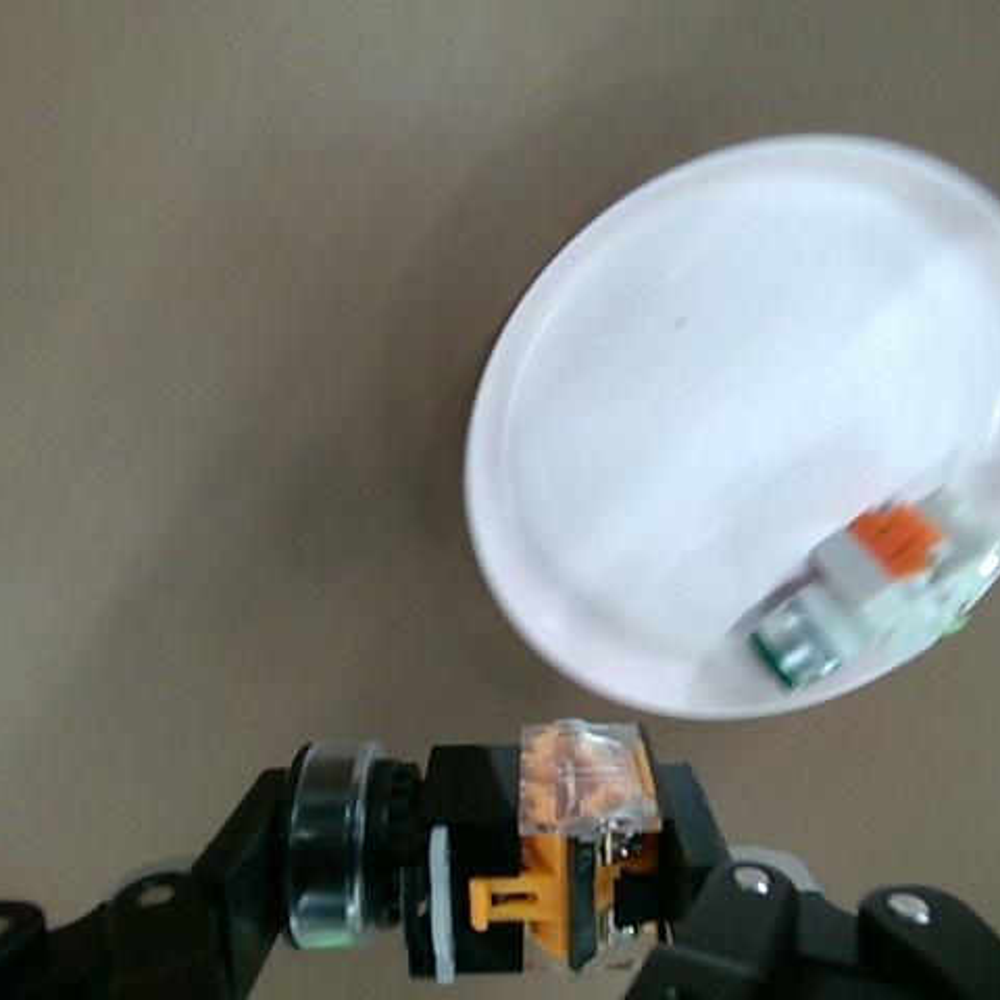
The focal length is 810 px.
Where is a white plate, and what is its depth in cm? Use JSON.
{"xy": [809, 328], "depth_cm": 24.7}
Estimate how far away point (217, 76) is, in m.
0.208
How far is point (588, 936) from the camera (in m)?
0.133
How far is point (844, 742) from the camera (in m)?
0.324
